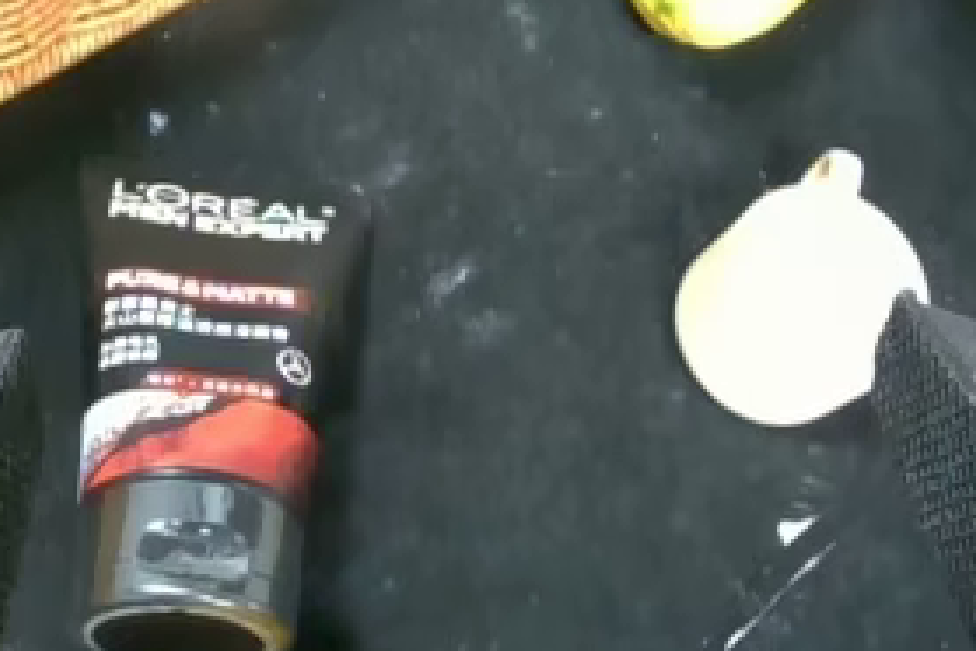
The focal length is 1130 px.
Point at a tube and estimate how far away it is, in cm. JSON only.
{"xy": [222, 271], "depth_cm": 27.4}
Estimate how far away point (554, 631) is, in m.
0.283
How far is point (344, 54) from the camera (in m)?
0.322
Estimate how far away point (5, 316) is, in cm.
28.0
